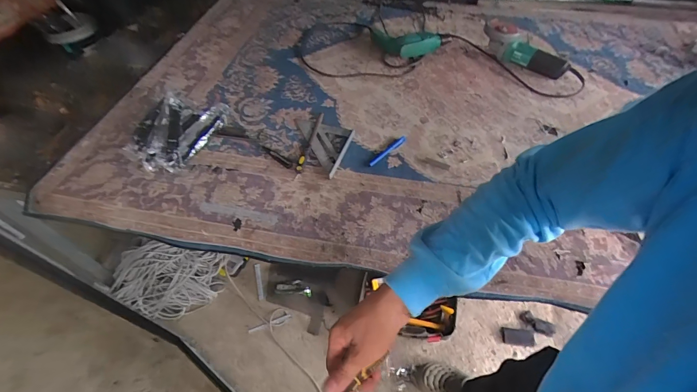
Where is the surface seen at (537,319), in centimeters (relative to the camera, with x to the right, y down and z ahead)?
(76.0, 49.5, 133.0)

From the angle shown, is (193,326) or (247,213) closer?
(247,213)

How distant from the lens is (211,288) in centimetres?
144.0

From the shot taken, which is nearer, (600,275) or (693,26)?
(600,275)

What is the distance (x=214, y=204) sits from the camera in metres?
0.768

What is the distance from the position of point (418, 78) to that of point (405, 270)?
855 mm

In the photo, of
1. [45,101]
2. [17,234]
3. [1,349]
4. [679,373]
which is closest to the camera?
[679,373]

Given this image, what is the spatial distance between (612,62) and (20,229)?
2032mm

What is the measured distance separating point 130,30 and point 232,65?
1.798ft

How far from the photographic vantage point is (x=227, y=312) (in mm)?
1446

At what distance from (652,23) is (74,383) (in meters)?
2.607

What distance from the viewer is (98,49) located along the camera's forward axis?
123.3 cm

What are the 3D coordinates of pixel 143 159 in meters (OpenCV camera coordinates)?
(-0.507, -0.090, 0.820)

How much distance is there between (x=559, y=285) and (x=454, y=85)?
0.661m

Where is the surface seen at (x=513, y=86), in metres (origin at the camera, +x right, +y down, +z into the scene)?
(0.518, -0.344, 1.043)

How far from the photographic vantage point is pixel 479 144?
0.897 m

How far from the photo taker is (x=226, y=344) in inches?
50.39

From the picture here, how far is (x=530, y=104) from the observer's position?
991 mm

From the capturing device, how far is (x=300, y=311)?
1350 mm

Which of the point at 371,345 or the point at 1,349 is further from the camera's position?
the point at 1,349

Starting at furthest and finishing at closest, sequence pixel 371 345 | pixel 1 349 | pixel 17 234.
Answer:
pixel 1 349, pixel 17 234, pixel 371 345

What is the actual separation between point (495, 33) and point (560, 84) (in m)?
0.262

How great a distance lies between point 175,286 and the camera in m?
1.352
